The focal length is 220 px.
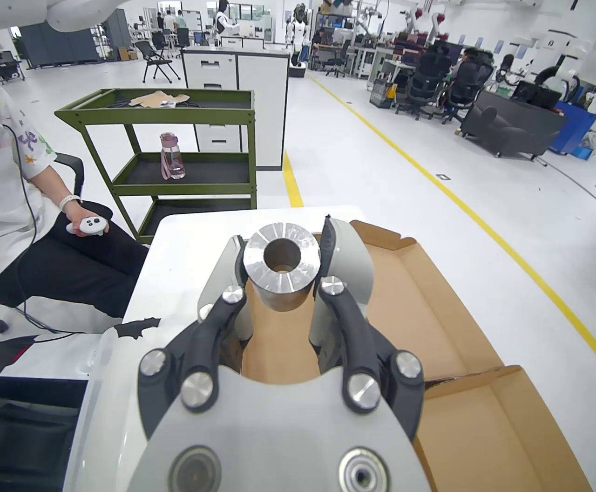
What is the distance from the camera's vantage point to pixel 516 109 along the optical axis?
88.09 inches

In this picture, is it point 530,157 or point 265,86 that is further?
point 530,157

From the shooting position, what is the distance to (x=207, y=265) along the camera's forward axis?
0.51 metres

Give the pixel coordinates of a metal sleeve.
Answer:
[281, 265]

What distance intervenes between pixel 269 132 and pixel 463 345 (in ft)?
5.55

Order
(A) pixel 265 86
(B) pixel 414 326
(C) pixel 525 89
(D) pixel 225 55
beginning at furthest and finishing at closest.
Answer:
1. (C) pixel 525 89
2. (A) pixel 265 86
3. (D) pixel 225 55
4. (B) pixel 414 326

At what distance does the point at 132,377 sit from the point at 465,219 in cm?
203.2

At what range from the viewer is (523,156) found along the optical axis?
8.646 feet

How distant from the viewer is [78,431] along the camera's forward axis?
9.00 inches

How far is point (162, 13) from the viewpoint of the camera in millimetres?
3915

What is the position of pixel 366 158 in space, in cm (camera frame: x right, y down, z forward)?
(72.1, -77.0, 216.6)

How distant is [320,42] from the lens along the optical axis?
4.41m

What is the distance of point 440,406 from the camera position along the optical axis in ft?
0.96

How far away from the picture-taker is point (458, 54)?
113.04 inches

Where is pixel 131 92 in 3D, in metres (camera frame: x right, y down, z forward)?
(-0.725, -0.651, 0.956)

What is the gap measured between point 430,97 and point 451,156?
4.451 feet

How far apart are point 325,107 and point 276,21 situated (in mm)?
2747

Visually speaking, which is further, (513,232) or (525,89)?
(525,89)
